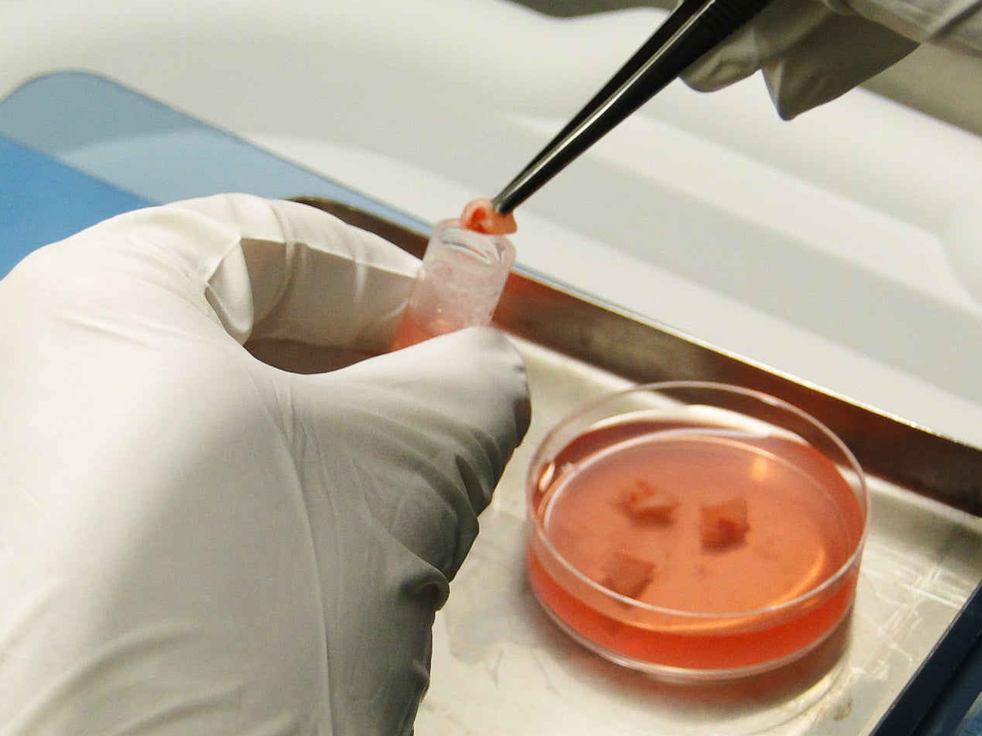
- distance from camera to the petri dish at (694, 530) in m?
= 0.287
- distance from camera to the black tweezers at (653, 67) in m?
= 0.268
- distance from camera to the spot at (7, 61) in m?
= 0.382
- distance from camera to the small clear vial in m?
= 0.288
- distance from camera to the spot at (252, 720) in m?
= 0.228
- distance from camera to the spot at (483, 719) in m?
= 0.271
